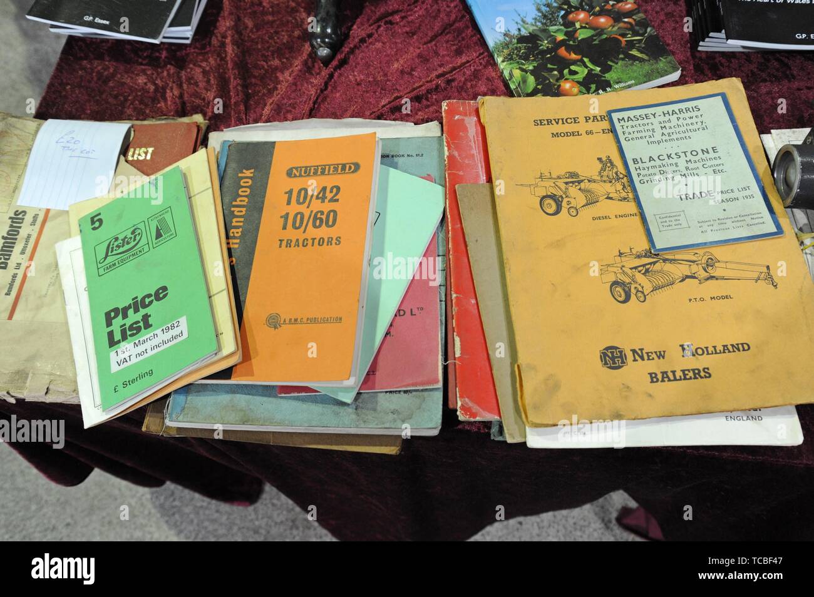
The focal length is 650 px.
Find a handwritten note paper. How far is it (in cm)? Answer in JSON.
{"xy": [72, 162], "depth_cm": 58.9}
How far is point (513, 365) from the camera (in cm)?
50.0
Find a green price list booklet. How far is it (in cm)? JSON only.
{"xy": [146, 290], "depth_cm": 51.3}
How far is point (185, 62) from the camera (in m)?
0.69
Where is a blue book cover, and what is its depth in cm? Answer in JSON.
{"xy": [304, 411], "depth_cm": 50.4}
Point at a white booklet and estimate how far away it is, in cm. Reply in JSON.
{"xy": [677, 430], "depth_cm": 48.3}
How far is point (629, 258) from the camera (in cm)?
50.9
